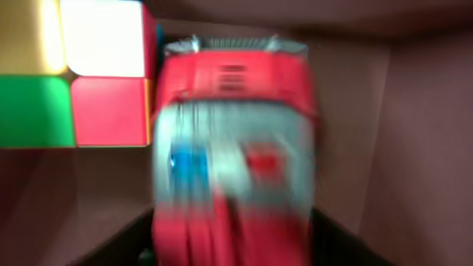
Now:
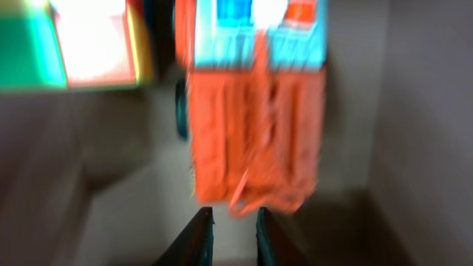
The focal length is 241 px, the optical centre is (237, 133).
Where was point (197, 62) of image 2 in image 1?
moved
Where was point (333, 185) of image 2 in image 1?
hidden
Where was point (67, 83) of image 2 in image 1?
[76, 143]
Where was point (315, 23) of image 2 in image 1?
moved
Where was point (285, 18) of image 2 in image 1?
moved
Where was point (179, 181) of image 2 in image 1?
hidden
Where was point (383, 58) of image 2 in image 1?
[379, 113]
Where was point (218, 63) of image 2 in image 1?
moved
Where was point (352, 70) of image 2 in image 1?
[350, 124]
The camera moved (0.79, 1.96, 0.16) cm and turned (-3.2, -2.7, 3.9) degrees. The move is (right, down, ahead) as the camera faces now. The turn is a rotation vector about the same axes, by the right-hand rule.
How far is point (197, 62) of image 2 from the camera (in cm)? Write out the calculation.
Match in image 1: it moved, so can't triangulate
Estimated depth ≈ 7.3 cm
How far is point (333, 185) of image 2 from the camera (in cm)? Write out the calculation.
Match in image 1: hidden, so can't triangulate
Estimated depth ≈ 17.1 cm
